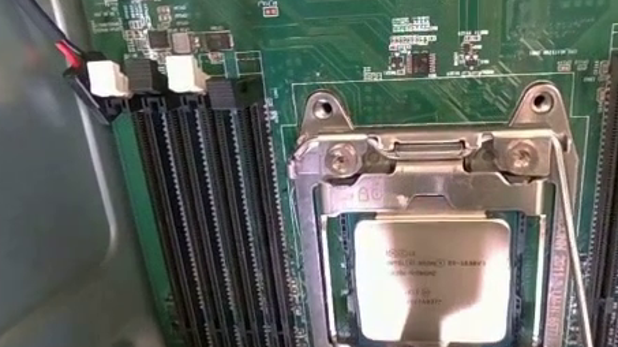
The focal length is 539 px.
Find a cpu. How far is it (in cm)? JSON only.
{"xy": [430, 282], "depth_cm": 15.0}
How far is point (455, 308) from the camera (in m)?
0.153
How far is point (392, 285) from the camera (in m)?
0.153
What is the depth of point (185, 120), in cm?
14.5
